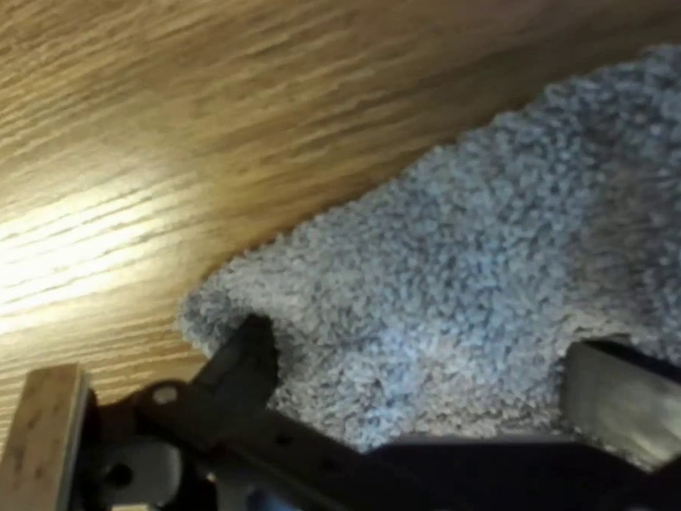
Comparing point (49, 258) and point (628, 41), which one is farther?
point (49, 258)

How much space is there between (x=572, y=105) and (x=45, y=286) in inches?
5.85

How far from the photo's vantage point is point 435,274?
126 mm

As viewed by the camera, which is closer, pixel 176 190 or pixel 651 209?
pixel 651 209

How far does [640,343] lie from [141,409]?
10.4 centimetres

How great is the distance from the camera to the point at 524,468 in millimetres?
86

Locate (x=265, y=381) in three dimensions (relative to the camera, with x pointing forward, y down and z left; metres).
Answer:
(0.137, 0.031, 0.019)

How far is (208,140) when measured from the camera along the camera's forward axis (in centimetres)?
12.9

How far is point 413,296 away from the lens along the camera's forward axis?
0.421ft

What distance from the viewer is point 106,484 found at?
0.097m

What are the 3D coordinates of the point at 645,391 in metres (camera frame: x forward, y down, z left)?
(0.113, 0.027, -0.061)

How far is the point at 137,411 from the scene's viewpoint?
0.345 ft

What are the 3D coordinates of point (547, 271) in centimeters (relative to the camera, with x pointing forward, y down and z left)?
(12.2, 0.4, -4.5)

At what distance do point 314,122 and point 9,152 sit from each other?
0.267 ft

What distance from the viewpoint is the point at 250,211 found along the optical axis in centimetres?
13.7

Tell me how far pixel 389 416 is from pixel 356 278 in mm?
39

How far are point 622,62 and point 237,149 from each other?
0.081 m

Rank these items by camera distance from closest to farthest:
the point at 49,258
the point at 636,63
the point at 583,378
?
the point at 636,63 → the point at 583,378 → the point at 49,258

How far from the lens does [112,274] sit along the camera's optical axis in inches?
6.16

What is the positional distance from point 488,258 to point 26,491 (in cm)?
9.6

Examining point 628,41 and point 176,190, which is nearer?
point 628,41

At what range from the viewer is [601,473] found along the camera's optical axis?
0.279ft

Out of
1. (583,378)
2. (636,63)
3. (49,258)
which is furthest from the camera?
(49,258)
